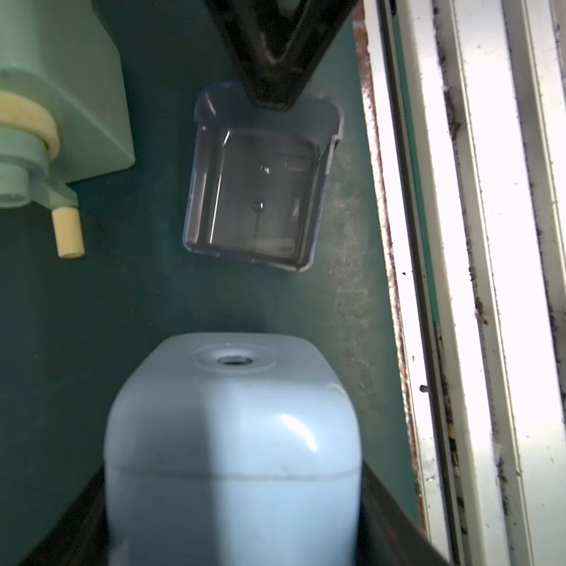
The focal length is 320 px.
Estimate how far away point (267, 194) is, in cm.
14.8
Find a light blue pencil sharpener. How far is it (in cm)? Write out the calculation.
Location: (231, 440)
Edges: (104, 454), (361, 454)
Apparent span = 361 - 104 = 257 px
Actual span ≈ 5.5 cm
Distance from the camera = focal length * actual span / apparent span = 320 * 5.5 / 257 = 6.8 cm
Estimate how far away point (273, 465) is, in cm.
6.4
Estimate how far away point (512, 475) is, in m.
0.138
